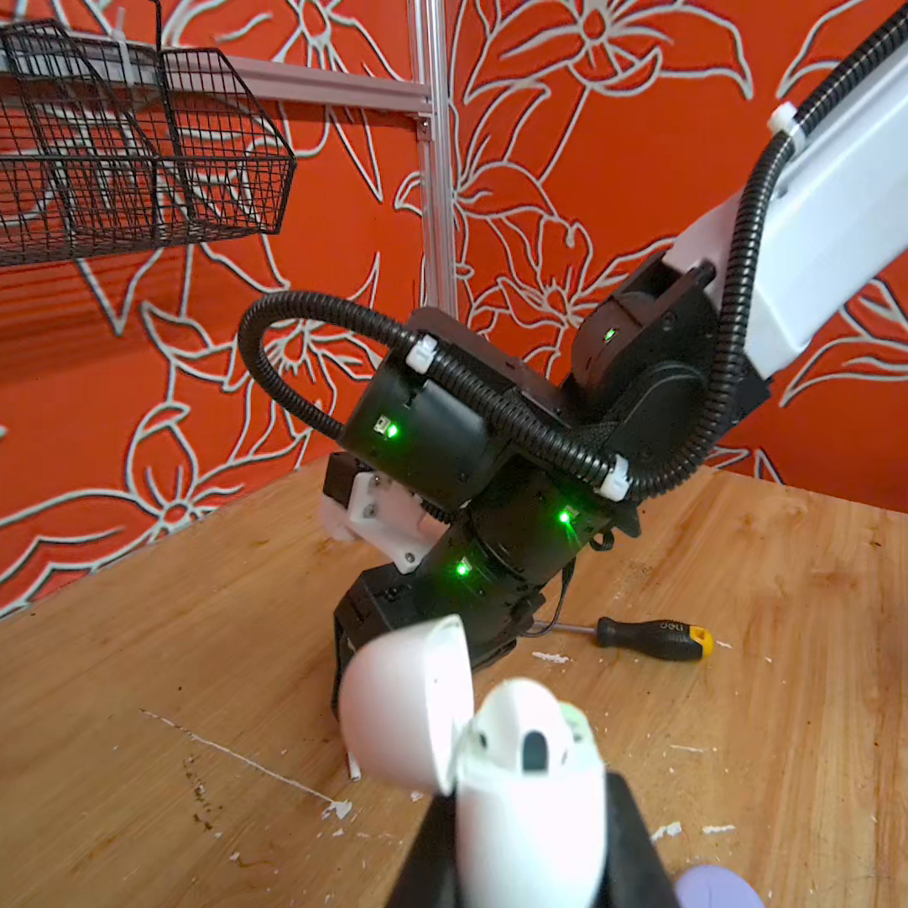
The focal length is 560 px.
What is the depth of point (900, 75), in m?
0.20
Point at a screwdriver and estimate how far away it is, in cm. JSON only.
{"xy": [671, 641], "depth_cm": 42.9}
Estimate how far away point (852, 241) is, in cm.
21.4
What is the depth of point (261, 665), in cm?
43.4
